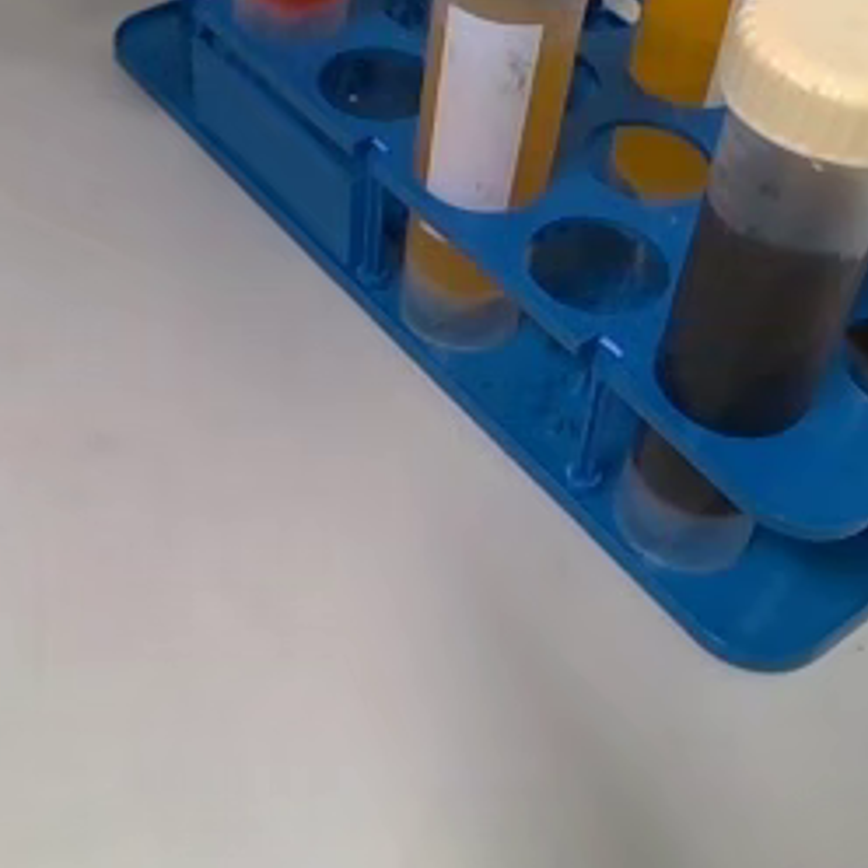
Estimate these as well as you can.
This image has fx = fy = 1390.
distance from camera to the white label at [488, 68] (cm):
26
